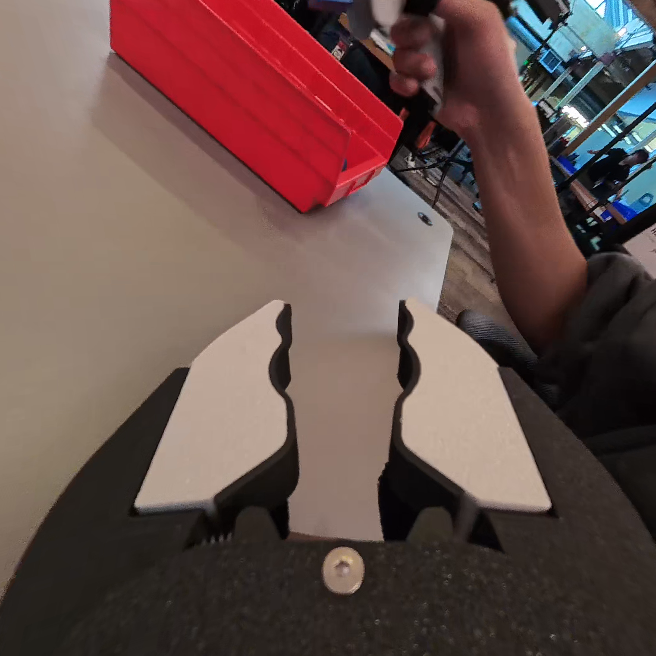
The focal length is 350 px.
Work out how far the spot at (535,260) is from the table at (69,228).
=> Approximately 393 mm.
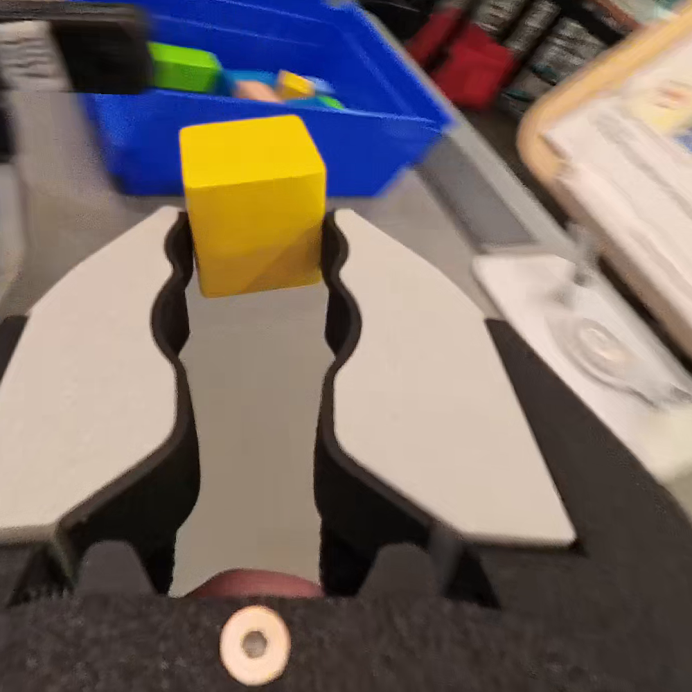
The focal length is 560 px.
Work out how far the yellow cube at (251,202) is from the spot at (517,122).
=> Approximately 3144 mm.
